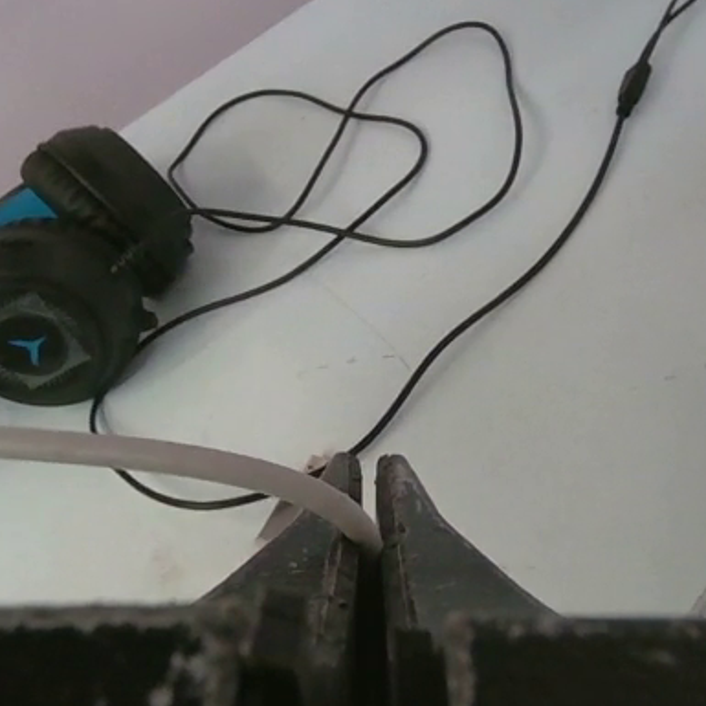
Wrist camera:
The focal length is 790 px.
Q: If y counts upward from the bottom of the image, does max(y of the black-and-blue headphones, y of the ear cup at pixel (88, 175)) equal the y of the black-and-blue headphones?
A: No
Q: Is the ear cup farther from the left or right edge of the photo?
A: Right
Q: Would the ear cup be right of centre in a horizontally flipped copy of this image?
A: Yes
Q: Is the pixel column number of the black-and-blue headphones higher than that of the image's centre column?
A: No
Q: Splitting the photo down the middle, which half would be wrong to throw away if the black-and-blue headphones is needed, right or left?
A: Left
